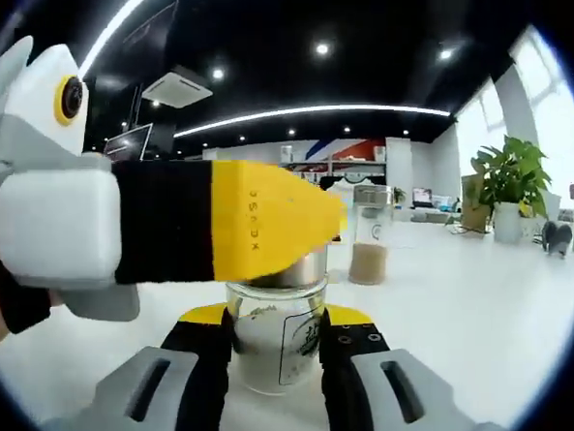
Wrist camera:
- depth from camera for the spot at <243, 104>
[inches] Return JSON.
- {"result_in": 150.1}
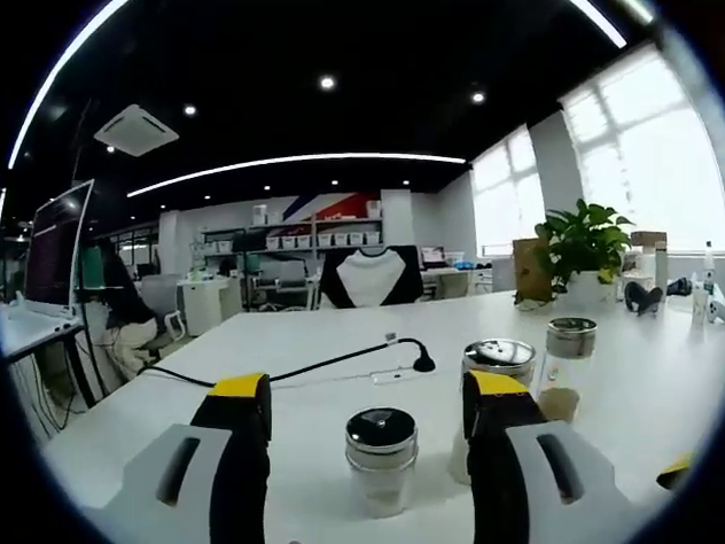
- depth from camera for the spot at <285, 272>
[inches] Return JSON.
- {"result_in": 171.4}
